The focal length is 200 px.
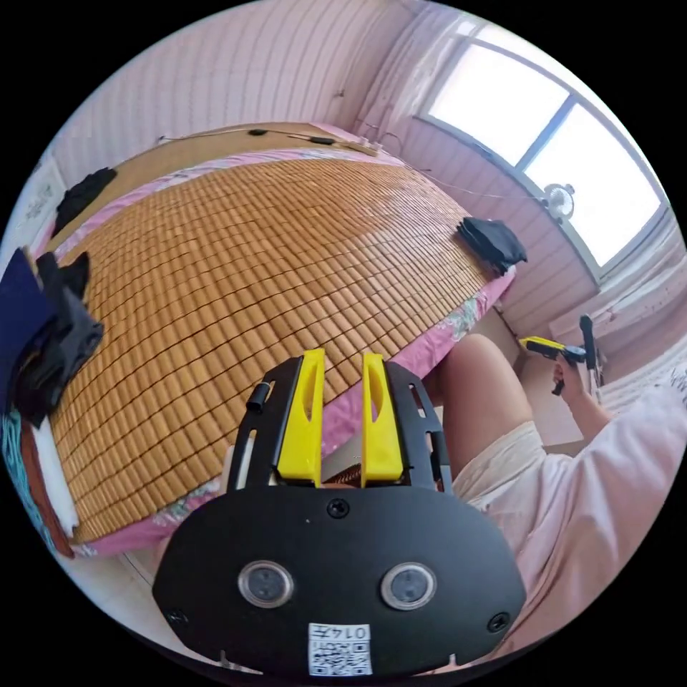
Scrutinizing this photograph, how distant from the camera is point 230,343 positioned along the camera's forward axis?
1.005 ft

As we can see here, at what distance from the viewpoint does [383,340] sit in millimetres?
400

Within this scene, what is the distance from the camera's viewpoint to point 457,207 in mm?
892

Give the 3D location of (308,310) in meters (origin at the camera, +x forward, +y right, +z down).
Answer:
(0.375, -0.071, -0.076)

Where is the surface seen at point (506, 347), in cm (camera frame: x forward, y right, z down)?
(145.9, 140.6, -2.5)

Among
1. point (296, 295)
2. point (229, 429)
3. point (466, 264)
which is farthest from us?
point (466, 264)

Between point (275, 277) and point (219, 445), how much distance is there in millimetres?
320

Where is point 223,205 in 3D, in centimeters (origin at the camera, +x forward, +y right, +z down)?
(41.5, -34.3, -40.3)

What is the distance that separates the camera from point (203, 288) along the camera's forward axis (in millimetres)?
321

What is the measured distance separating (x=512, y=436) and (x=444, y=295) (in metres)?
0.391

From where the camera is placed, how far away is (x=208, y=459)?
230mm

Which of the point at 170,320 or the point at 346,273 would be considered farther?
the point at 346,273

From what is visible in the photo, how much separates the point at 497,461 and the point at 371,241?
582 mm

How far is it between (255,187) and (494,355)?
0.834m

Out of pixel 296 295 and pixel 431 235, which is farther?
pixel 431 235

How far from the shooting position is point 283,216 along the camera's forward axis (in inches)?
18.03

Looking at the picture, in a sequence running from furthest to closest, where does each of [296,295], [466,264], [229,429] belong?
[466,264]
[296,295]
[229,429]

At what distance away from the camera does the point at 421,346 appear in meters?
0.429

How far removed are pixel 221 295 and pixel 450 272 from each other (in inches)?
24.98

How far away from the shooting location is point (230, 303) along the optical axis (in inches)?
12.94

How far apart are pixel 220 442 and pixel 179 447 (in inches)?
2.78

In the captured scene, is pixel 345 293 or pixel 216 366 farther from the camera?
pixel 345 293

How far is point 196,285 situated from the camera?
1.046 ft
